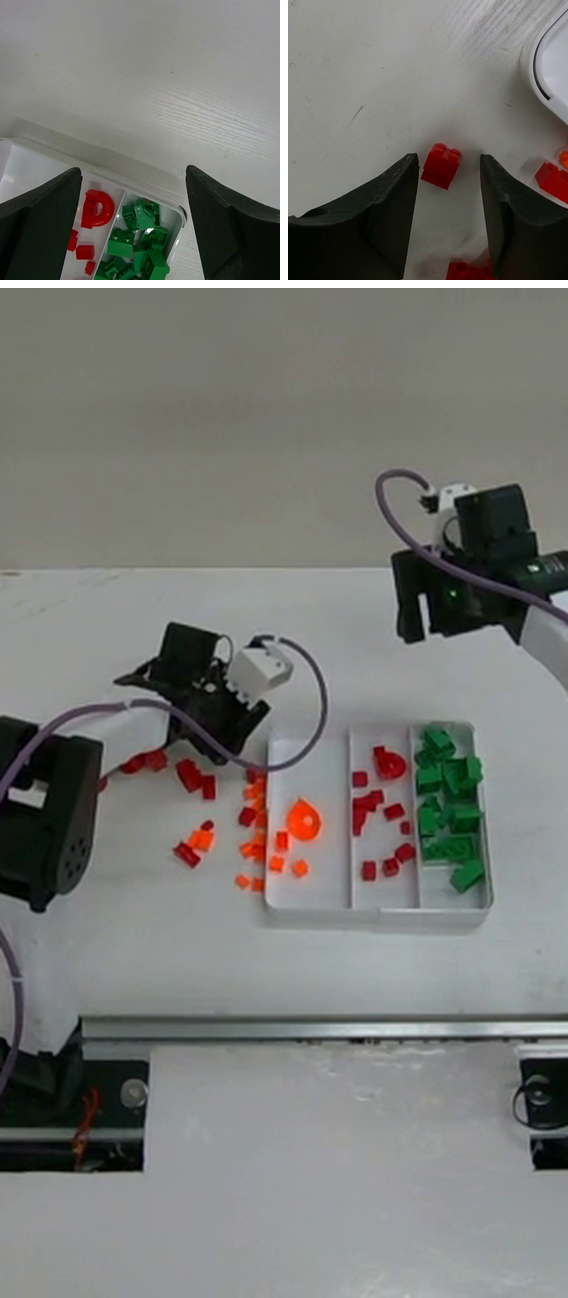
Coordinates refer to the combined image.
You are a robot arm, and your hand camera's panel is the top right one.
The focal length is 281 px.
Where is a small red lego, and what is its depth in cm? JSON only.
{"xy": [441, 165], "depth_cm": 14.1}
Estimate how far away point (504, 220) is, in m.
0.070
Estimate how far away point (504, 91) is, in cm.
14.1
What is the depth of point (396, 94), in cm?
14.8
